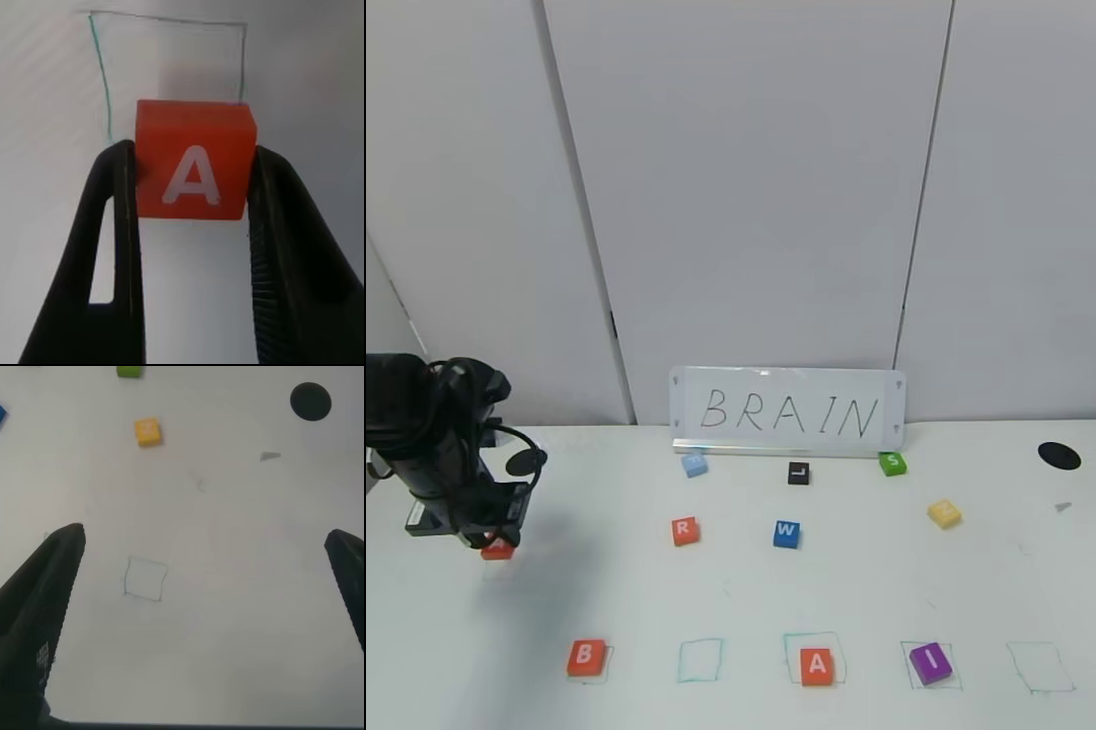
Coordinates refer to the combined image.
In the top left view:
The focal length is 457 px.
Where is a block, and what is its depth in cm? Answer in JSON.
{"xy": [192, 137], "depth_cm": 11.8}
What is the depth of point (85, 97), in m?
0.156
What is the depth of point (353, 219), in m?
0.175
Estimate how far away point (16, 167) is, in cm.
17.1
